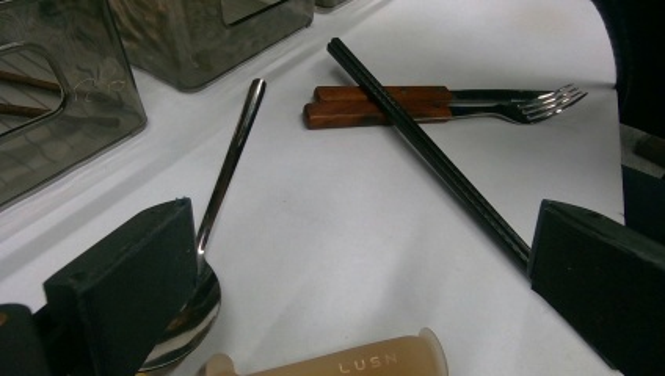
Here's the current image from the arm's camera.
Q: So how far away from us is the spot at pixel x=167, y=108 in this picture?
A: 20 centimetres.
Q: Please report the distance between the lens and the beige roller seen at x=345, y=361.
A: 11 centimetres.
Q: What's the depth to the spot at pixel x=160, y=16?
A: 18 centimetres.
